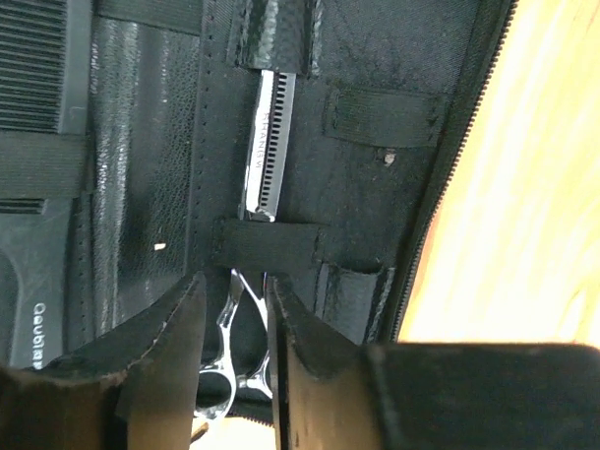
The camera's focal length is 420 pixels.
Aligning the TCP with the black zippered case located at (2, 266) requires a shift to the left.
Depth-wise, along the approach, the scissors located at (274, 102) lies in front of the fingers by 3.3 cm.
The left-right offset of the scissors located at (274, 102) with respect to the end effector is 1.3 cm to the right.
